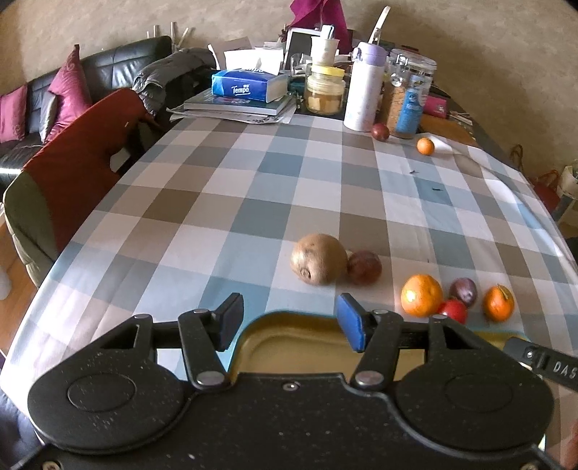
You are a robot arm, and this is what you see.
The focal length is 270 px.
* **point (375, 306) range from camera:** 256mm
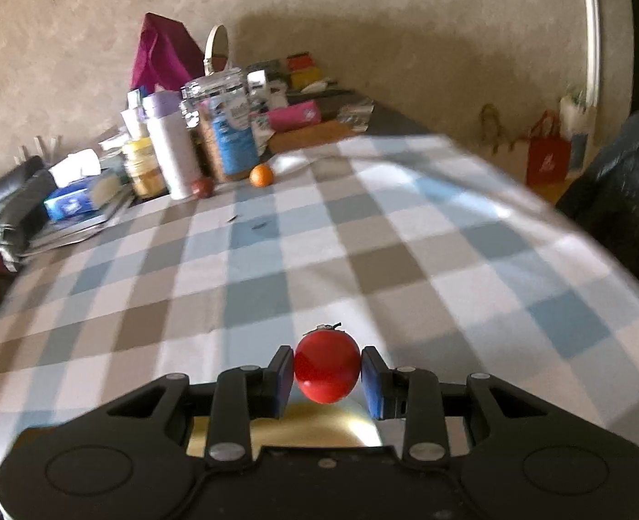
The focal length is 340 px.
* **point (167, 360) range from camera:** 273mm
